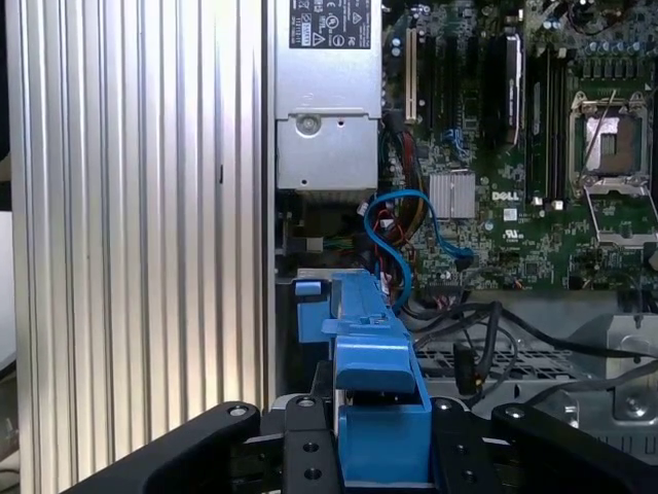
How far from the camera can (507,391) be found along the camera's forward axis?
1.062 feet

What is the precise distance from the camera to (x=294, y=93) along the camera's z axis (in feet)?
0.811

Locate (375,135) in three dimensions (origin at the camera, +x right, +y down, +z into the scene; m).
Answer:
(0.029, -0.072, 0.250)

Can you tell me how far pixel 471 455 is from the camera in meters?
0.093

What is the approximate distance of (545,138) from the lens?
1.215 ft

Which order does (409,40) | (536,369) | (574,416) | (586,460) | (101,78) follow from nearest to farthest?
(586,460), (574,416), (536,369), (409,40), (101,78)

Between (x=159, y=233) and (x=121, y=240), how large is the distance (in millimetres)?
39

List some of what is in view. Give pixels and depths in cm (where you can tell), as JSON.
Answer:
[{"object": "power-supply box", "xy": [327, 134], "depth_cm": 25.0}, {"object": "blue cable", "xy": [389, 250]}]

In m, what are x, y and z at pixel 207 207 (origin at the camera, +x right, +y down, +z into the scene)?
(-0.122, -0.046, 0.411)

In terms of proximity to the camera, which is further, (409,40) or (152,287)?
(152,287)

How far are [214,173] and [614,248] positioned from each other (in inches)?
15.95

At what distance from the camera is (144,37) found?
406 mm

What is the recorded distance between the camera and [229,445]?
0.104m

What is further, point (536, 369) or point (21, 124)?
point (21, 124)

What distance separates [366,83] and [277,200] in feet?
0.302

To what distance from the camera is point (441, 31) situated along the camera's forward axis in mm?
383

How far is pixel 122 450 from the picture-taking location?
16.44 inches
